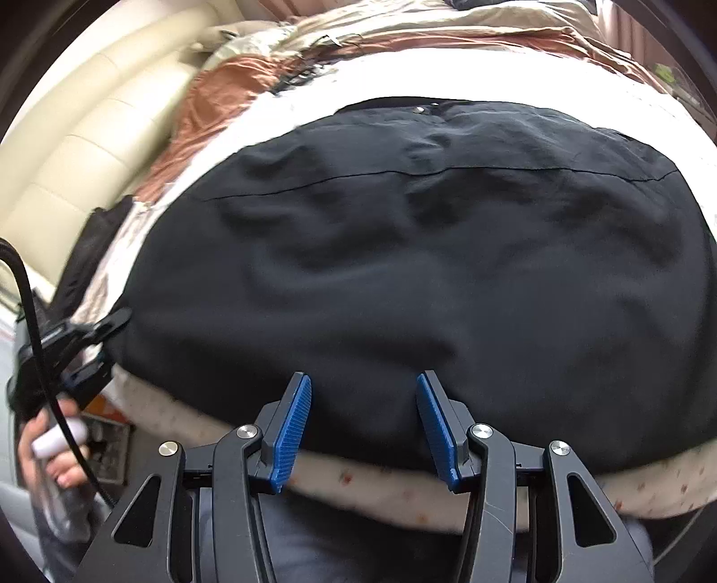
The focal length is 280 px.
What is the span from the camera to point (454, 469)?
65mm

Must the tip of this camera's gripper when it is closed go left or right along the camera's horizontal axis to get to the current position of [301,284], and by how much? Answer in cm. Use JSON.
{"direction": "left", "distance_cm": 3.8}

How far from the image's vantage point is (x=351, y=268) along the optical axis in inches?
6.50

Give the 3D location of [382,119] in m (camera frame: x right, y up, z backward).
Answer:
(0.023, 0.202, -0.243)

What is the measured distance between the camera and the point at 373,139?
214 mm

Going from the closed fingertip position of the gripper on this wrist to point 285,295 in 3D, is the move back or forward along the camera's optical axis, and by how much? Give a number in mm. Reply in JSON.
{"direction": "forward", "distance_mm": 38}

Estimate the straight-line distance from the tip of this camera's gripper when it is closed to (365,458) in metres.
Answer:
0.040

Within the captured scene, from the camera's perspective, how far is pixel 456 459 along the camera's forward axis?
66 mm

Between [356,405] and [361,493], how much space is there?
2.13 inches

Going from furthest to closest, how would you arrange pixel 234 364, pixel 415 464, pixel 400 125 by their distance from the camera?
pixel 400 125, pixel 234 364, pixel 415 464

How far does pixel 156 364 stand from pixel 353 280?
175 millimetres

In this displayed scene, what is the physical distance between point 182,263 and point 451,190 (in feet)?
0.772

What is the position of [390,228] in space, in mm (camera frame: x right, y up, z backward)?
(19, 51, -169)

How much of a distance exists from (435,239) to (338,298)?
67 mm

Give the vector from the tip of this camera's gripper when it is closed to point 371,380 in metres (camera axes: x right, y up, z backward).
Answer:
(0.004, 0.003, -0.002)

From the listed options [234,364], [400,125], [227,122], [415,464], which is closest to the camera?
[415,464]

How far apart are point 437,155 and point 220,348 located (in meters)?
0.205

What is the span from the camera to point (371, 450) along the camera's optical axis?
0.417 feet

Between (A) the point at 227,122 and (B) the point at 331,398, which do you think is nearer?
(B) the point at 331,398

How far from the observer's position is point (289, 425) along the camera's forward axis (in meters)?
0.084

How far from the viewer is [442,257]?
5.97 inches

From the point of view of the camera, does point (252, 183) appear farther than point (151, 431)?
Yes

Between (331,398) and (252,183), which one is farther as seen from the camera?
(252,183)

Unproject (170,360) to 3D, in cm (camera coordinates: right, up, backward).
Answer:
(-14.6, -3.8, -17.5)

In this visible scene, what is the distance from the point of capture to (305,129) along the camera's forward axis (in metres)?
0.266

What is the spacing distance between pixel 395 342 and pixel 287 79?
78.4 cm

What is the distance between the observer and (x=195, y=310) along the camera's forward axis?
0.182 metres
